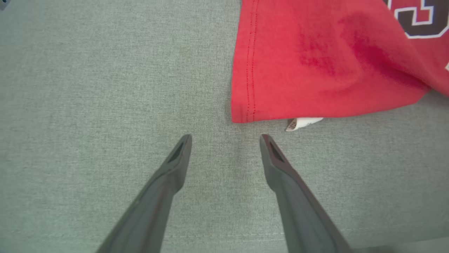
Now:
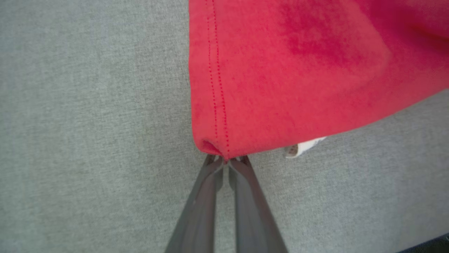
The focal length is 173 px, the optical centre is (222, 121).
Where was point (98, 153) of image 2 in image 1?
[159, 100]
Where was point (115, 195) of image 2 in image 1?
[164, 130]
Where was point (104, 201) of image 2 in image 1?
[155, 133]
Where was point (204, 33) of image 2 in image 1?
[246, 41]
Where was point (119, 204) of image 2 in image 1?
[165, 137]
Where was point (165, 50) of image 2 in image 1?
[217, 46]
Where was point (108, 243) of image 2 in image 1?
[150, 163]
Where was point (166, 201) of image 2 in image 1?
[199, 142]
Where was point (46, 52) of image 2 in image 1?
[135, 29]
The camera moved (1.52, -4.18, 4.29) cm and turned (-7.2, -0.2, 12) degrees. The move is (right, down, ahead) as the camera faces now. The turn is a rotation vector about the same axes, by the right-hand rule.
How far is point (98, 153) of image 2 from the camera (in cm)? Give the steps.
In image 1: (159, 100)
Lens distortion: small
With the camera's turn undone = (159, 100) rotated by (7.2, 0.2, -12) degrees = (153, 92)
Shift in y = 92 - 153 = -61 px
Pixels from centre = 92 - 121 = -29 px
Depth = (focal length · move down - pixels from centre · move ahead) / shift = (173 · (-4.18) - (-29) · 4.29) / (-61) = (-723.14 - (-124.41)) / (-61) = -598.73 / (-61) = 9.8 cm
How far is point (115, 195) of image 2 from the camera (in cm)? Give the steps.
In image 1: (164, 130)
Lens distortion: small
With the camera's turn undone = (164, 130) rotated by (7.2, 0.2, -12) degrees = (166, 120)
Shift in y = 120 - 195 = -75 px
Pixels from centre = 120 - 121 = -1 px
Depth = (focal length · move down - pixels from centre · move ahead) / shift = (173 · (-4.18) - (-1) · 4.29) / (-75) = (-723.14 - (-4.29)) / (-75) = -718.85 / (-75) = 9.6 cm
